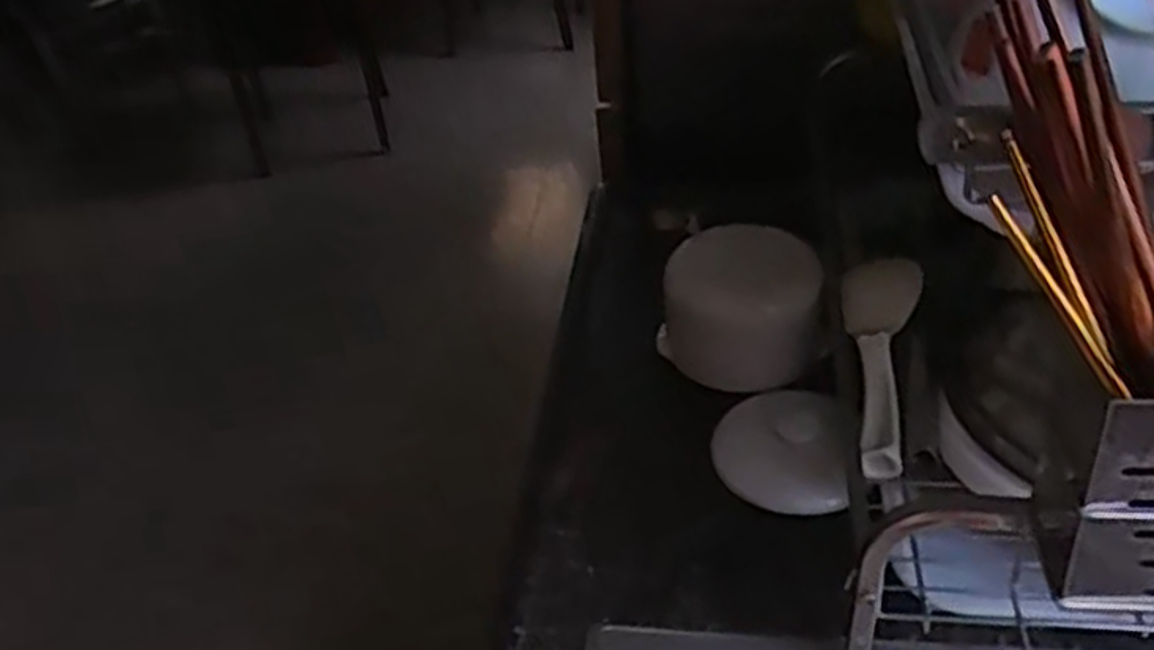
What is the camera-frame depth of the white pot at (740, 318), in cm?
77.3
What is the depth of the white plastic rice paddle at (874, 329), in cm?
67.6
